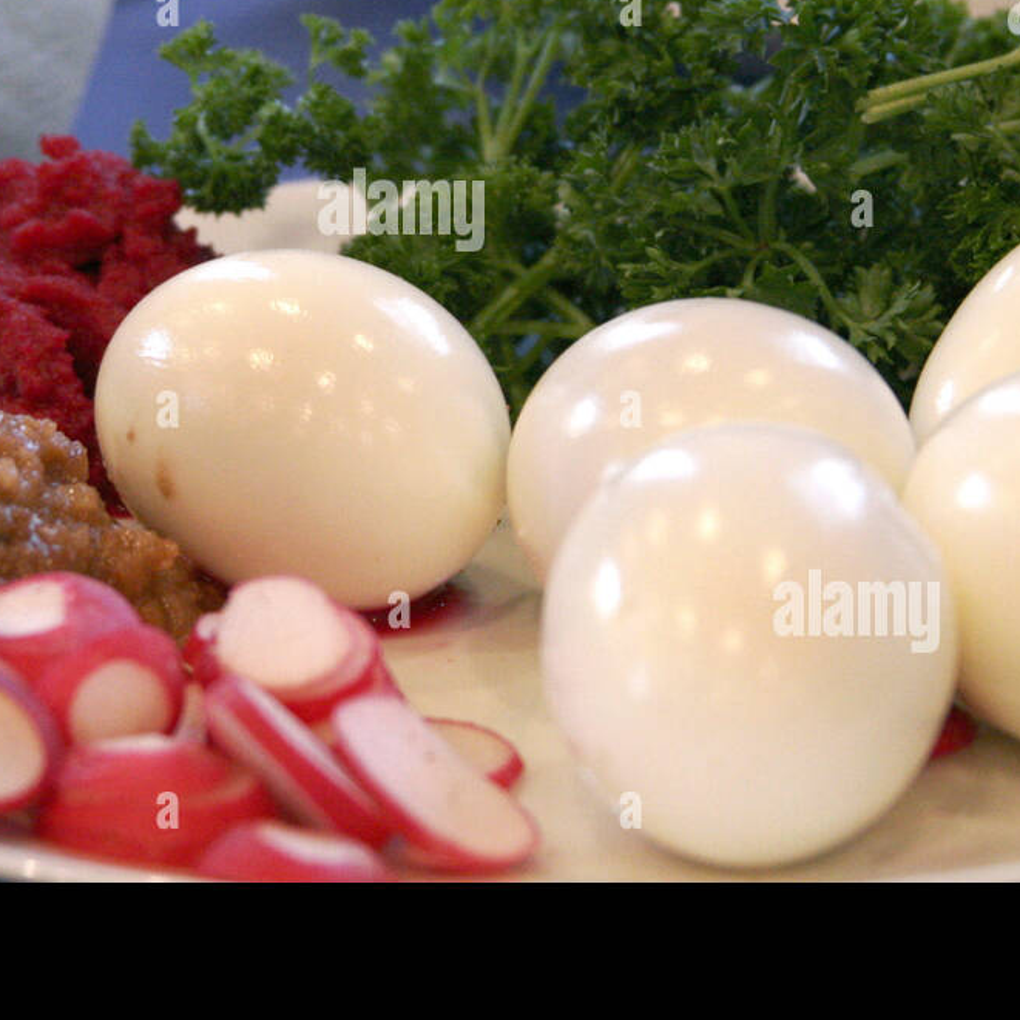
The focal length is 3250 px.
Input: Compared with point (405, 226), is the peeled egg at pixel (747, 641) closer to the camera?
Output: Yep.
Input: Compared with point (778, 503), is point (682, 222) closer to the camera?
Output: Nope.
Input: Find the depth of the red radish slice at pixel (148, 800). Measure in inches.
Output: 13.8 inches.
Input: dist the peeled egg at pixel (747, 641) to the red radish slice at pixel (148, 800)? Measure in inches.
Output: 2.6 inches.
